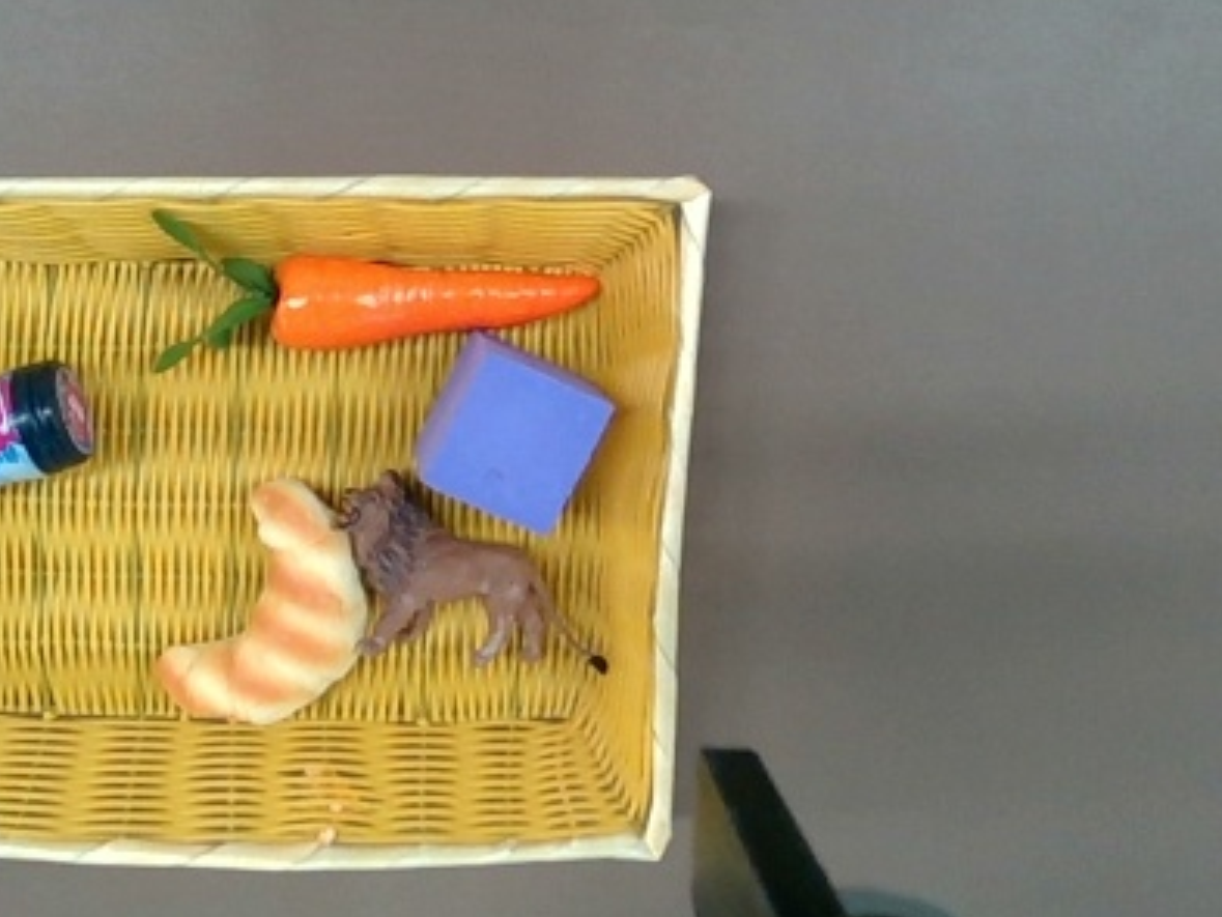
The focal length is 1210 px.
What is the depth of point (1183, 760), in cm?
58.0
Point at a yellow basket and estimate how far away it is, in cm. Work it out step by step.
Pixel: (7, 613)
Edges: (220, 181), (220, 862)
Size in the image = 862 − 181 = 681 px
Actual size ≈ 29.0 cm
Depth = focal length × actual size ÷ size in the image = 1210 × 29.0 ÷ 681 = 51.5 cm
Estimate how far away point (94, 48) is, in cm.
53.3
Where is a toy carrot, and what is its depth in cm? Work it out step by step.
Pixel: (324, 299)
Edges: (242, 288), (596, 281)
Size in the image = √((596 − 242)² + (288 − 281)²) = 354 px
Actual size ≈ 15.5 cm
Depth = focal length × actual size ÷ size in the image = 1210 × 15.5 ÷ 354 = 53.0 cm
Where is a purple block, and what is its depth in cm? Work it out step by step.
Pixel: (511, 433)
Edges: (476, 503), (547, 362)
Size in the image = √((547 − 476)² + (503 − 362)²) = 158 px
Actual size ≈ 6.5 cm
Depth = focal length × actual size ÷ size in the image = 1210 × 6.5 ÷ 158 = 49.8 cm
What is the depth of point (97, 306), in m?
0.542
